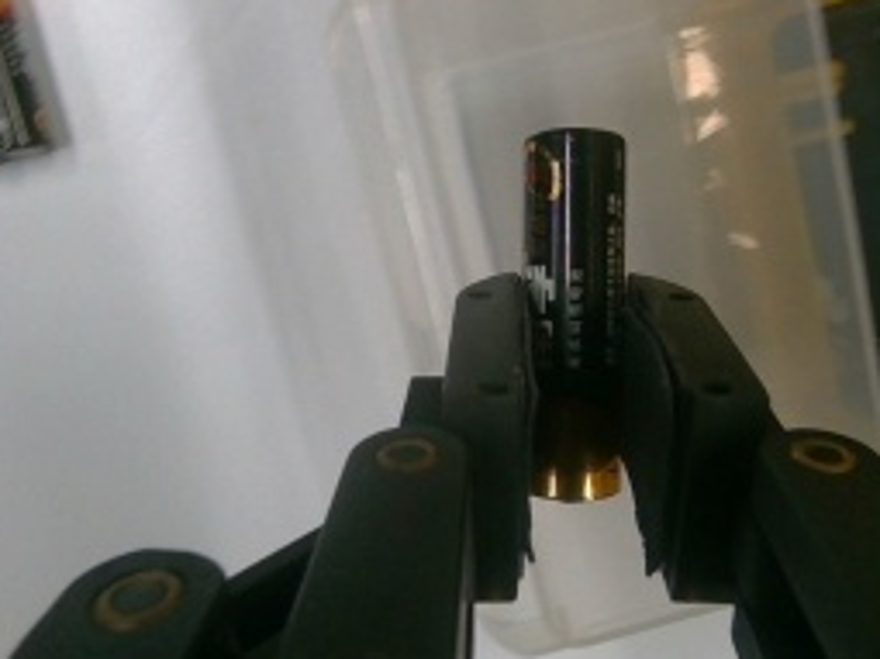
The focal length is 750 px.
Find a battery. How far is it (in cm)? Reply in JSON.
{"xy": [571, 156], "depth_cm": 9.9}
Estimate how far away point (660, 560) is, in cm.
8.4
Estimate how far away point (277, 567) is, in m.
0.07
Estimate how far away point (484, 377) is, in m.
0.08
